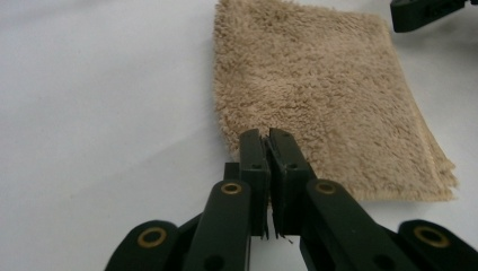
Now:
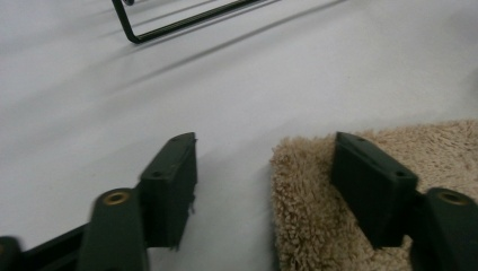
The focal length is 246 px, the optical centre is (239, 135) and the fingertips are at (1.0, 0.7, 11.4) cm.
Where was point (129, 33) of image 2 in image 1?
out of view
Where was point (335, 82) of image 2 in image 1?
out of view
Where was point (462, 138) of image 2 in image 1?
[363, 23]
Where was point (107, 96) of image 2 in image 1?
out of view
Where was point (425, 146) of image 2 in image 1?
[334, 24]
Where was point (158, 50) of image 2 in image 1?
out of view
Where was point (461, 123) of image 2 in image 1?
[365, 14]
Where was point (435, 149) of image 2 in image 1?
[342, 28]
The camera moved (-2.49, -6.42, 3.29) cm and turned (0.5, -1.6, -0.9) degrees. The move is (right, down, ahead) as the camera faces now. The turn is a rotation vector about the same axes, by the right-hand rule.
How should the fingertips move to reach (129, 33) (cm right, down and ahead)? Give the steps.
In image 1: out of view, so can't triangulate
Depth ≈ 13.4 cm
Right of the camera = (x - centre x) * depth / focal length = (129 - 239) * 13.4 / 246 = -6.0 cm
Down from the camera = (y - centre y) * depth / focal length = (33 - 135) * 13.4 / 246 = -5.6 cm
Offset = (right, down, depth) - fingertips = (-6.0, -5.6, 13.4) - (1.0, 0.7, 11.4) = (-7.0, -6.3, 2.0) cm
Would closing now pinch that exact spot? no
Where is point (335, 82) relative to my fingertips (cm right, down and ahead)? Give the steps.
In image 1: out of view, so can't triangulate
Depth ≈ 15.3 cm
Right of the camera = (x - centre x) * depth / focal length = (335 - 239) * 15.3 / 246 = 6.0 cm
Down from the camera = (y - centre y) * depth / focal length = (82 - 135) * 15.3 / 246 = -3.3 cm
Offset = (right, down, depth) - fingertips = (6.0, -3.3, 15.3) - (1.0, 0.7, 11.4) = (5.0, -4.0, 3.9) cm
Would closing now pinch that exact spot? no
